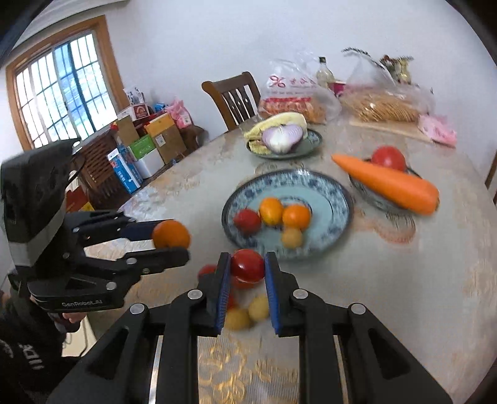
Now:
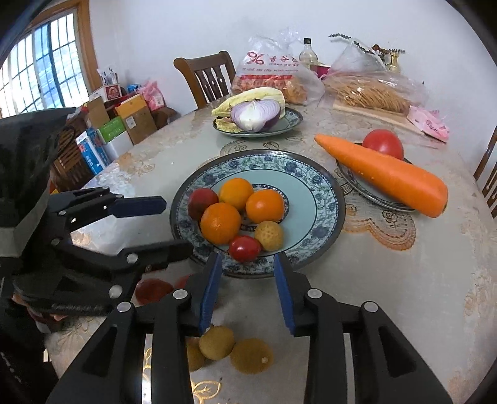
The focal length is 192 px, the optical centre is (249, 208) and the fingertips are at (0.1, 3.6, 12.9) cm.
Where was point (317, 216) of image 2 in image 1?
[333, 220]
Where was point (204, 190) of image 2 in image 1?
[246, 204]
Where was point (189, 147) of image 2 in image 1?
[228, 167]
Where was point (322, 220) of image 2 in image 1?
[336, 222]
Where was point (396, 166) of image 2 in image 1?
[394, 176]
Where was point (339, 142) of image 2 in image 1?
[350, 160]
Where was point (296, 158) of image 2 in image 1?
[317, 175]
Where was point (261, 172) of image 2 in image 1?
[290, 188]
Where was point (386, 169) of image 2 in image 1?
[386, 179]
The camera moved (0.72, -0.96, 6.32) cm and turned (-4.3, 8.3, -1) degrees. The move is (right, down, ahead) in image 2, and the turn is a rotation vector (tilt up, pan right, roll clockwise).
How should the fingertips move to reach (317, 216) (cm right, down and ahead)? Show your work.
Match in image 1: (333, 220)
Lens distortion: too large to triangulate
Depth by eye: about 17.6 cm
Right of the camera: about 6.6 cm
Down from the camera: about 0.8 cm
From the fingertips = (right, down, depth) - fingertips = (6.6, 0.8, 17.6) - (0.1, 3.6, 12.9) = (6.5, -2.8, 4.7) cm
If I closed now, would that point be between the fingertips? no
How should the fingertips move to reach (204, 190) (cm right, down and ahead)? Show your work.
Match in image 1: (246, 204)
Lens distortion: too large to triangulate
Depth by eye: about 17.8 cm
Right of the camera = (x - centre x) * depth / focal length = (204 - 249) * 17.8 / 192 = -4.2 cm
Down from the camera = (y - centre y) * depth / focal length = (190 - 208) * 17.8 / 192 = -1.7 cm
From the fingertips = (right, down, depth) - fingertips = (-4.2, -1.7, 17.8) - (0.1, 3.6, 12.9) = (-4.3, -5.3, 4.9) cm
If I closed now, would that point be between the fingertips? no
